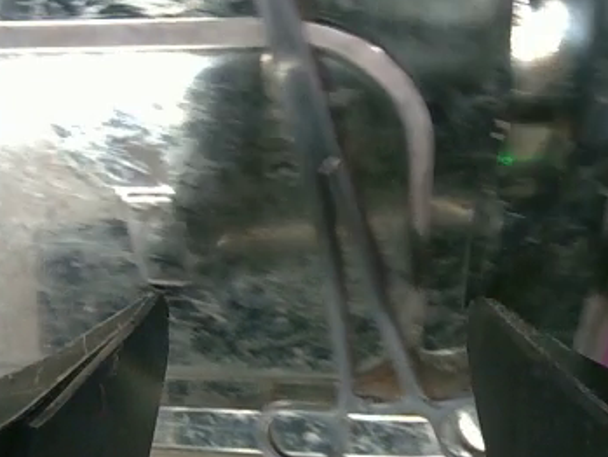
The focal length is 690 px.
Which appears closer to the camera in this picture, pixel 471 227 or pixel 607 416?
pixel 607 416

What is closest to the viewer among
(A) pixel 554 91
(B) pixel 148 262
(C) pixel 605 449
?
(C) pixel 605 449

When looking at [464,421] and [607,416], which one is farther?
[464,421]

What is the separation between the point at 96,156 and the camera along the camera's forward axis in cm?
14.0

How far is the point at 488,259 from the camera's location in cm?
14.1

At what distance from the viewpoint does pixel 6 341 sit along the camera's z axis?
17.7 centimetres

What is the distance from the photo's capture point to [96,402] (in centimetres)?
10.3

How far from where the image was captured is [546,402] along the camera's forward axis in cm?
9.6

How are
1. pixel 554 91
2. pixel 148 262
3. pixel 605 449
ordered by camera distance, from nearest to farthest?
pixel 605 449, pixel 554 91, pixel 148 262

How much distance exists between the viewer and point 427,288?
14.9cm

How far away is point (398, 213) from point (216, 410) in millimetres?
80

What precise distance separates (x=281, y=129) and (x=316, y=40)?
0.019 meters

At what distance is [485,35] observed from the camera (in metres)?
0.114

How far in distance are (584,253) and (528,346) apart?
3.8 centimetres

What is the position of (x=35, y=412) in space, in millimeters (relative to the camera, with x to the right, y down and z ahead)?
(-33, 23, 85)

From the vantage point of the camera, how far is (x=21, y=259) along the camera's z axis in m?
0.159

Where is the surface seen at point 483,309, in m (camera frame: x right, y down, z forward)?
(0.036, 0.016, 0.135)

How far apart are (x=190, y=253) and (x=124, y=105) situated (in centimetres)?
3.6

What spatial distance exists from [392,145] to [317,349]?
0.191 feet

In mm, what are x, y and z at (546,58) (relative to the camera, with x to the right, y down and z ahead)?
(41, -29, 114)

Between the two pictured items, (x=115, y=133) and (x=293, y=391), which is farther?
(x=293, y=391)

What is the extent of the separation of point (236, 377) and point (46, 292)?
0.166ft

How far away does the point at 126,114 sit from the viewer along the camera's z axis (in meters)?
0.133
